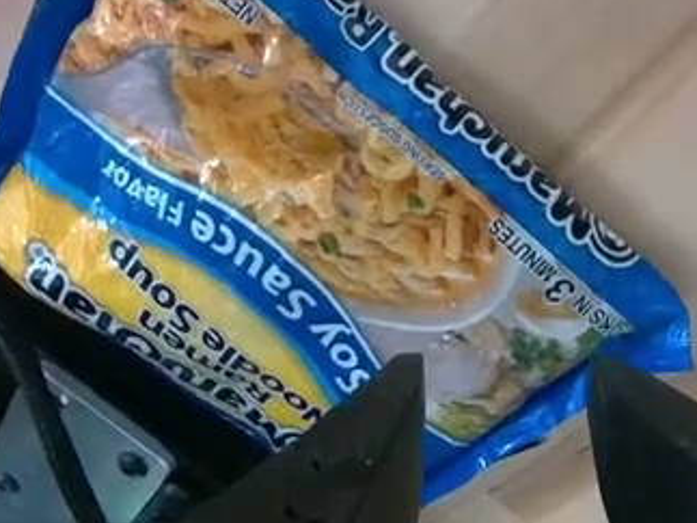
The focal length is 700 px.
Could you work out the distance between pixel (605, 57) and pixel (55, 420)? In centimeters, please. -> Approx. 16.5 cm
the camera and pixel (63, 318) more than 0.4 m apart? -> No
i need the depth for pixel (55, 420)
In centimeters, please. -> Approx. 19.7 cm
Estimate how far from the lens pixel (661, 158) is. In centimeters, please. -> Approx. 13.8 cm
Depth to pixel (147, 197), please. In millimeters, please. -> Approx. 161 mm
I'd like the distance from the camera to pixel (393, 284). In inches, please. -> Approx. 5.7 in
